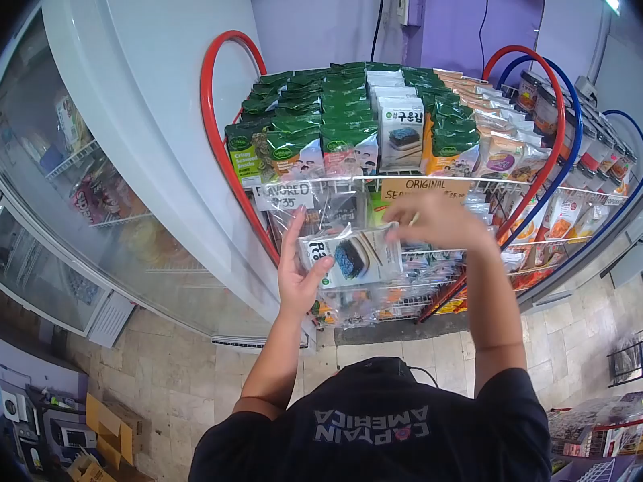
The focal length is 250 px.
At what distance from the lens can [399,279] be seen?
88.9cm

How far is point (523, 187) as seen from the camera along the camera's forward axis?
42.5 centimetres

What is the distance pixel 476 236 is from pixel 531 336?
1832mm

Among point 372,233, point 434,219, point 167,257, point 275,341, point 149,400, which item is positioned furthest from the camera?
point 149,400

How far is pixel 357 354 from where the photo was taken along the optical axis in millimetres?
1392

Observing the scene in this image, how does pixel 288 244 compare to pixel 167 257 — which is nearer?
pixel 288 244

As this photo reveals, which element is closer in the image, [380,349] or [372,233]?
[372,233]

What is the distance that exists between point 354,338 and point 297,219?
1272 millimetres

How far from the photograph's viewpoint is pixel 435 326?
137.6 centimetres

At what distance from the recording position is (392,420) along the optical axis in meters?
0.229

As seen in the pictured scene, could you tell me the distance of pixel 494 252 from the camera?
0.815 ft

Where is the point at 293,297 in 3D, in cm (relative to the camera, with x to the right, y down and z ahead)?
(-4.1, 8.1, 34.7)

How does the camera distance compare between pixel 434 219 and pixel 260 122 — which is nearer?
pixel 434 219

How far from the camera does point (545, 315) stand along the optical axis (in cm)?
130.1

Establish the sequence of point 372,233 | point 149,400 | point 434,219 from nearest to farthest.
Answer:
1. point 434,219
2. point 372,233
3. point 149,400

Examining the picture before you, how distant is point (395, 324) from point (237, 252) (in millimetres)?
1281

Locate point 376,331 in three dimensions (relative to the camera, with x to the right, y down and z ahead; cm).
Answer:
(33.8, 56.2, 143.2)

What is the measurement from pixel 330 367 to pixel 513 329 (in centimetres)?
126.3

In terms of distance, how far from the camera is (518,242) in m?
0.610

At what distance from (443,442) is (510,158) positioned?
0.456 m

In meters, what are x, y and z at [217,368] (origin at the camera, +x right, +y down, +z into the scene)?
(-0.692, 0.833, 1.367)

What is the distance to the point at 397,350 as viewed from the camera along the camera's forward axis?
4.414ft

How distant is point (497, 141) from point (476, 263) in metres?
0.226
